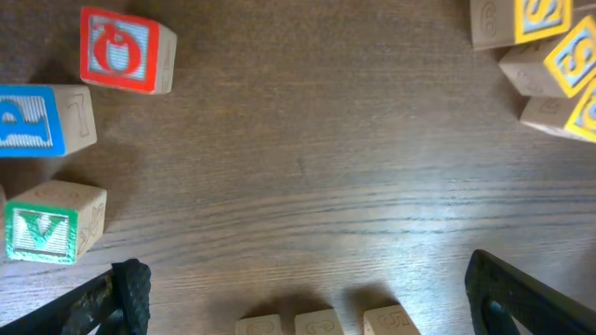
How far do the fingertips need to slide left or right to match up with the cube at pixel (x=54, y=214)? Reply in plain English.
From here, 114 millimeters left.
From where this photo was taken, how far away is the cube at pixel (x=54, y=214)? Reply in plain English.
Maybe 141 millimeters.
